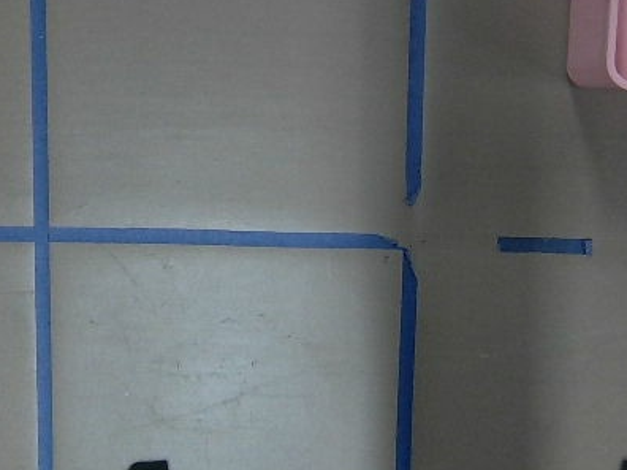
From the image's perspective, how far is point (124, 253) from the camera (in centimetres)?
48.6

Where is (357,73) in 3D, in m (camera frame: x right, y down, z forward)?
(0.028, -0.102, 0.462)

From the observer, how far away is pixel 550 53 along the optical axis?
1.485 ft

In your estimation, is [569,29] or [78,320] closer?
[569,29]

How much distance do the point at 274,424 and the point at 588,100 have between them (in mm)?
293

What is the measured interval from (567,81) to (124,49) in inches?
11.08

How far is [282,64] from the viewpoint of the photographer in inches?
18.25

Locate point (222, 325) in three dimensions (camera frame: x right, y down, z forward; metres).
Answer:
(-0.060, 0.059, 0.488)

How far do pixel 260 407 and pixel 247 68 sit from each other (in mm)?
222

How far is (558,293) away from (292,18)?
24.6 centimetres

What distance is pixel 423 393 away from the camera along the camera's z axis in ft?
1.60

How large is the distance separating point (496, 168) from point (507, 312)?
9.4cm

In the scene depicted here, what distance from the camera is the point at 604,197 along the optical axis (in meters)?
0.46

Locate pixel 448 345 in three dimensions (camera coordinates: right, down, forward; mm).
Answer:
(89, 73, 481)

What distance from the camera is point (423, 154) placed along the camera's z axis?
466 millimetres

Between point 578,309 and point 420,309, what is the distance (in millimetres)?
103

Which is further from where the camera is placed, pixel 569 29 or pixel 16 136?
pixel 16 136

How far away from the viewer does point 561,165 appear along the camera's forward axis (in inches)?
18.18

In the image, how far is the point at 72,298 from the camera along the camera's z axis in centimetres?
49.1

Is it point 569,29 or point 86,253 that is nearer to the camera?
point 569,29

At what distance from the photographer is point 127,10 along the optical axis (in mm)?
465
